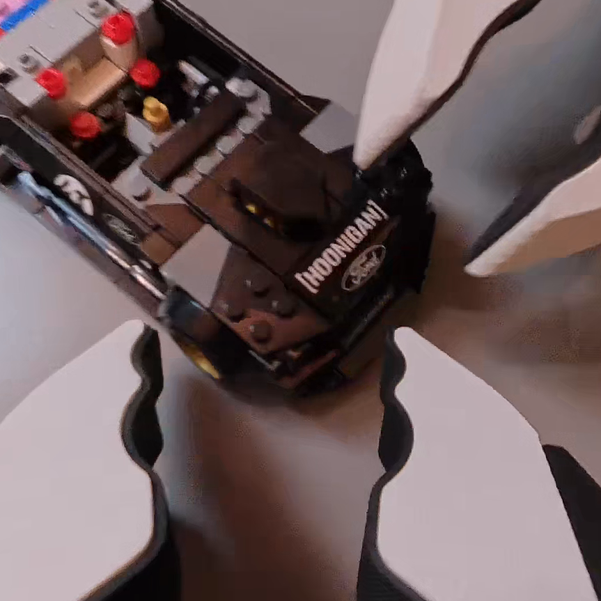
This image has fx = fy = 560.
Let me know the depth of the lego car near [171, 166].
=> The camera is 14.1 centimetres from the lego car near [171, 166].
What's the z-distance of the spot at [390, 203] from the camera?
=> Around 14.1 centimetres.
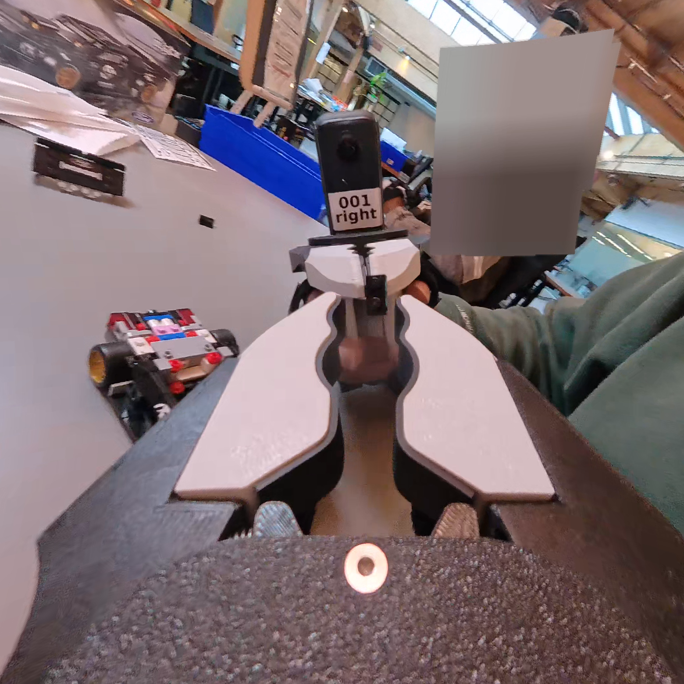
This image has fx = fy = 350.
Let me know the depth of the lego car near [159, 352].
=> The camera is 21.1 centimetres from the lego car near [159, 352].
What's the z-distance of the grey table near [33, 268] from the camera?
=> Around 24.9 centimetres.
